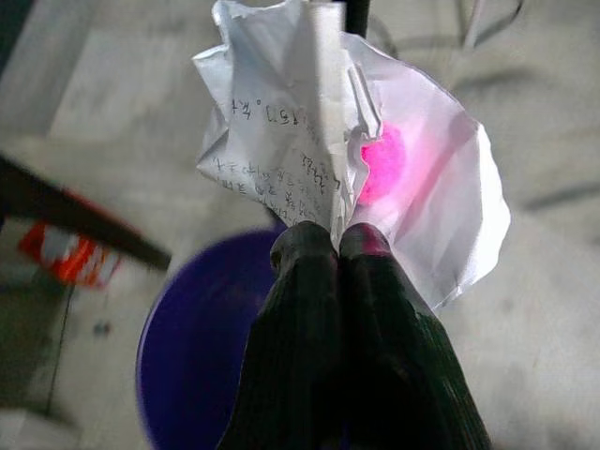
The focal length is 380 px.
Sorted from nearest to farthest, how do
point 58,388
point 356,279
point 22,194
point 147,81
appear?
point 356,279
point 22,194
point 58,388
point 147,81

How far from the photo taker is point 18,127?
0.847 m

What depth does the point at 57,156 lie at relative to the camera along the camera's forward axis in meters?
0.826

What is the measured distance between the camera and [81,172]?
32.02 inches

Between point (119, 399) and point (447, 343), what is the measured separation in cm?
74.5

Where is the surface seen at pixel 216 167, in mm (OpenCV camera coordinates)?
(-32, -21, 148)

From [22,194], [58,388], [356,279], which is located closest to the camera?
[356,279]

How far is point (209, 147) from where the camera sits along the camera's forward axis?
14.3 cm

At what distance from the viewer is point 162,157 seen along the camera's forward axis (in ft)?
2.651

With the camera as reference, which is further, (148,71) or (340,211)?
(148,71)

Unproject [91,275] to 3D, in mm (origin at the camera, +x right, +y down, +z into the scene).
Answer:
(-364, 93, 672)

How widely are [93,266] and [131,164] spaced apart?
24.6cm

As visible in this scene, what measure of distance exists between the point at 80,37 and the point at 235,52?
3.252 feet

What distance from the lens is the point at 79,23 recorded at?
90.1 centimetres

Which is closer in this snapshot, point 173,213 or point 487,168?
point 487,168

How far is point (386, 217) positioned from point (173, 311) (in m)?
0.351

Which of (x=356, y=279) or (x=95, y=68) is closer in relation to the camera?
(x=356, y=279)

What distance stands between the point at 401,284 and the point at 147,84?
913mm

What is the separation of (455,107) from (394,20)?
0.854 m

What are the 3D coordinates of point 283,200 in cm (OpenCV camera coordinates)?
(-0.6, -0.8, 13.5)

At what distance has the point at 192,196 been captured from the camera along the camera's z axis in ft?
2.555

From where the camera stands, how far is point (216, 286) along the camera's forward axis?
468mm

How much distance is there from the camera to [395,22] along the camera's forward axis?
2.777 feet
